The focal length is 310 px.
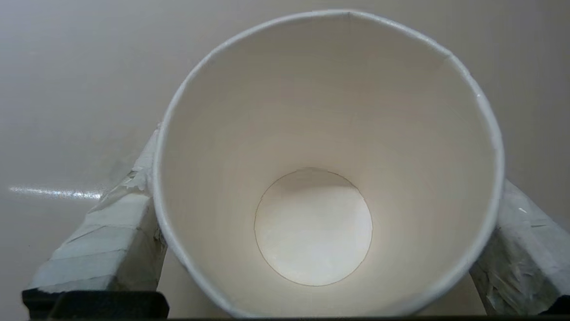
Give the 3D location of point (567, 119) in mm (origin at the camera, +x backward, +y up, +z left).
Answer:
(-173, 23, -155)

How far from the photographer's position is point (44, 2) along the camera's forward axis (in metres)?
0.232

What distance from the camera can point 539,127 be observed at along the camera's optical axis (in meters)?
0.171

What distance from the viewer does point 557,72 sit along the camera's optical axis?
18.6cm

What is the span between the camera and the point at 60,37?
8.49 inches

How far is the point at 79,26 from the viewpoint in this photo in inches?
8.70

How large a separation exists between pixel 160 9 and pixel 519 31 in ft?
0.784

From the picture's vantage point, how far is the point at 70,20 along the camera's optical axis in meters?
0.224

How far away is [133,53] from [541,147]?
0.246 meters

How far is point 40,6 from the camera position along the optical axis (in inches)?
9.05

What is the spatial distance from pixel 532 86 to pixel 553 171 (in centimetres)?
5.3

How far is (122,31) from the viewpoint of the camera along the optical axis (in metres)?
0.215

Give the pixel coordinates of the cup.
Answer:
(327, 175)

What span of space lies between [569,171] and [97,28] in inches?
11.79

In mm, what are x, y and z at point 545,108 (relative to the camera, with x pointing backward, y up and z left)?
(-176, 29, -145)
